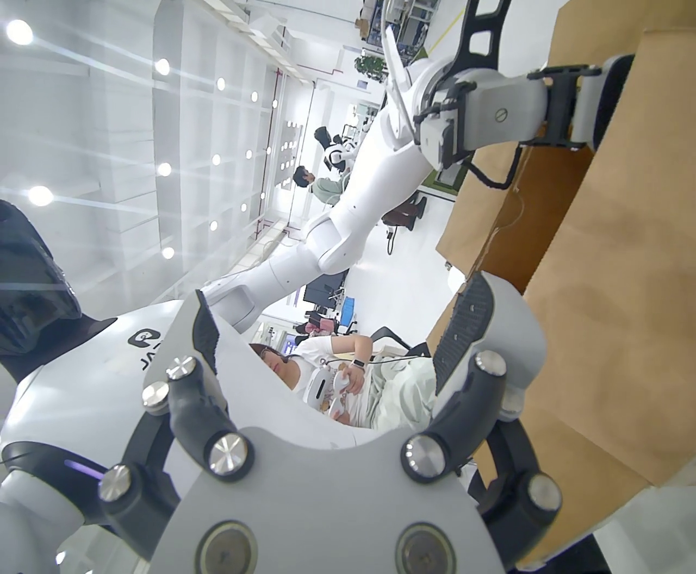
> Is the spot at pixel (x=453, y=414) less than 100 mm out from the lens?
Yes.
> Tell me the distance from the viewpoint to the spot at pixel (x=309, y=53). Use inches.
223
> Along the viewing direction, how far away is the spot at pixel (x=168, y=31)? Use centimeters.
388
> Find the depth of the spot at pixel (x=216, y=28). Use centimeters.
458
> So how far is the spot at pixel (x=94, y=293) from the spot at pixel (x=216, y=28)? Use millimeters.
5285
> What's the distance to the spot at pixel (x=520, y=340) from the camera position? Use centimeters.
7
